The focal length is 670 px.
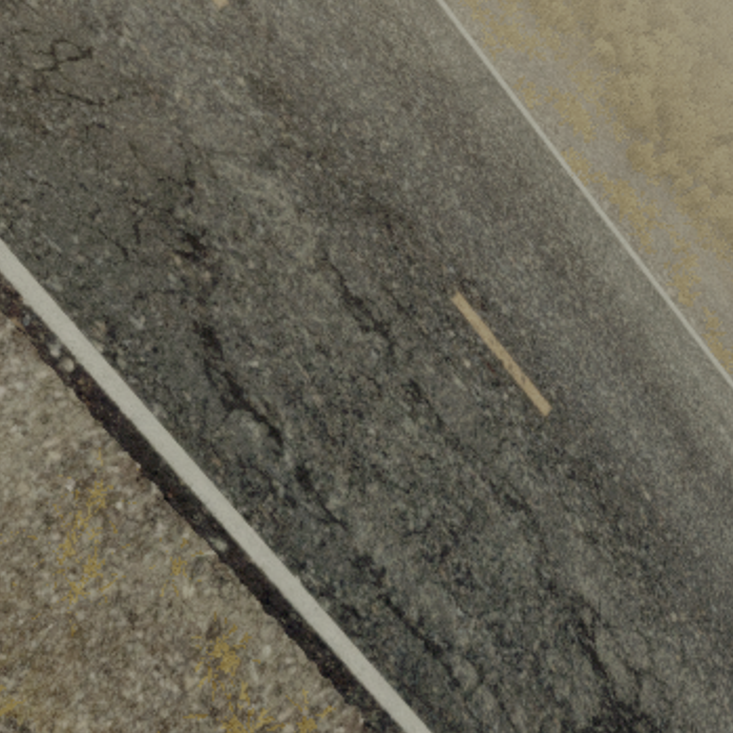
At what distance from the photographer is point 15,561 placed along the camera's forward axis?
15.8 ft

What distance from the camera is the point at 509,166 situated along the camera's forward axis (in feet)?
29.9

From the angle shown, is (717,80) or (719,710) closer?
(719,710)

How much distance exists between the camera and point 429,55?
345 inches

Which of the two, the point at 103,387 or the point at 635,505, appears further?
the point at 635,505

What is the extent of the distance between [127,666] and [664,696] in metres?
6.00

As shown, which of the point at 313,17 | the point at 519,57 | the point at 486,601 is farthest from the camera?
the point at 519,57

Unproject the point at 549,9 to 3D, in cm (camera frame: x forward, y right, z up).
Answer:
(1100, 294, 590)

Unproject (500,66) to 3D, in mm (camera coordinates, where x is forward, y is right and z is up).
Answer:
(9979, 1957, 4512)

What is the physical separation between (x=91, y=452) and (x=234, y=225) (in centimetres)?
248

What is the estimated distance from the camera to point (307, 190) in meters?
6.91

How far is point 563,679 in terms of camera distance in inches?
289

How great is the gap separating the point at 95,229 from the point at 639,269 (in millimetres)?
7967

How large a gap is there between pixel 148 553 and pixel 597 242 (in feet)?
24.6

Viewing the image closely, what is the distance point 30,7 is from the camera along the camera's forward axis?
5.58m

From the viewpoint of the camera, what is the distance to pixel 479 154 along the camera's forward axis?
28.8ft

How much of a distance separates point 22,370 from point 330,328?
288 centimetres

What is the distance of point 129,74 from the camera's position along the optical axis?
6.00 meters

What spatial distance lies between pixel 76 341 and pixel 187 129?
2407mm

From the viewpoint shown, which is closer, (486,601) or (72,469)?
(72,469)

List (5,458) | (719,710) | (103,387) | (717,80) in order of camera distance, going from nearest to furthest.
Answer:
(5,458), (103,387), (719,710), (717,80)

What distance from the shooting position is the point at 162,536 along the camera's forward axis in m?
5.45

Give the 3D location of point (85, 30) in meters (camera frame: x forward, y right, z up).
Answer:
(5.83, -2.65, 3.17)
